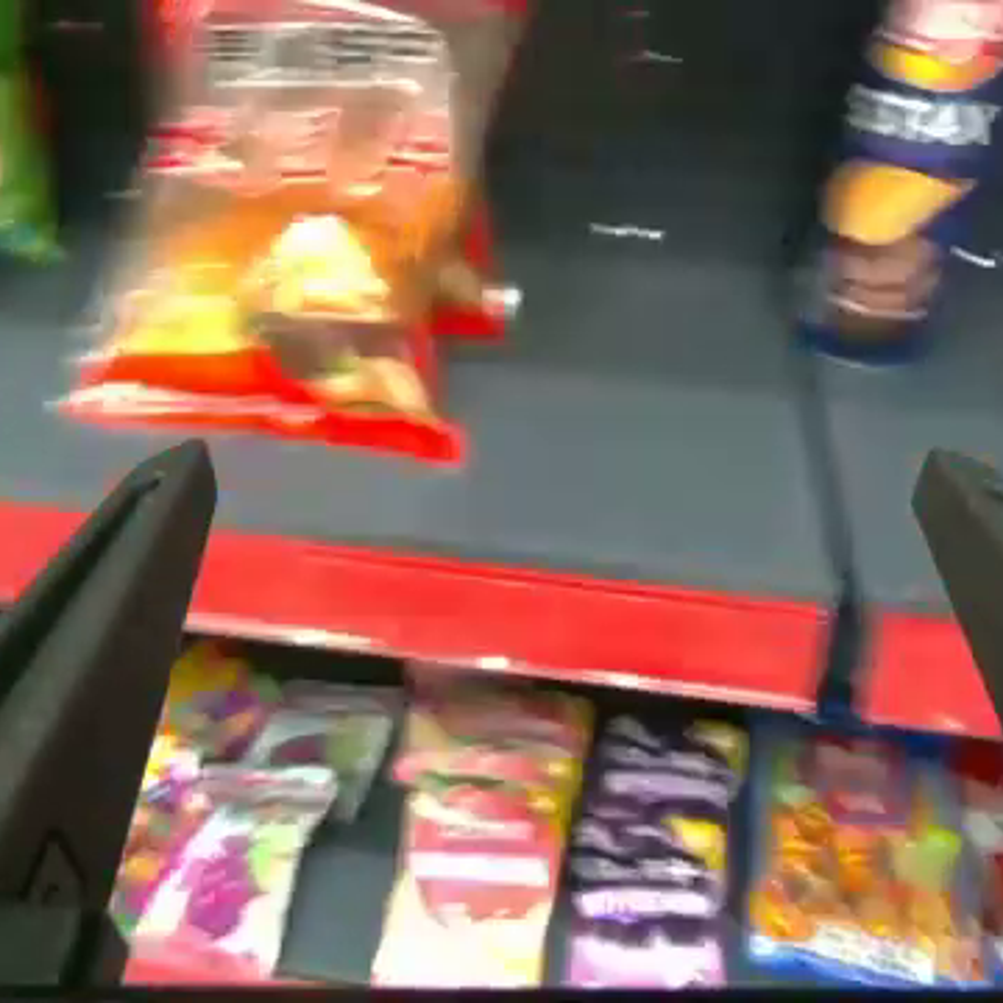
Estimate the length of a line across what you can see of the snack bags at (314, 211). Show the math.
Real size ≈ 15.3 cm
Edge pixels: (144, 189), (456, 231)
Apparent size = √((456 - 144)² + (231 - 189)²) = 315 px
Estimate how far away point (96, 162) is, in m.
0.619
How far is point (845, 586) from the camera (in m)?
0.342
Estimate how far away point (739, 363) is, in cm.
47.4
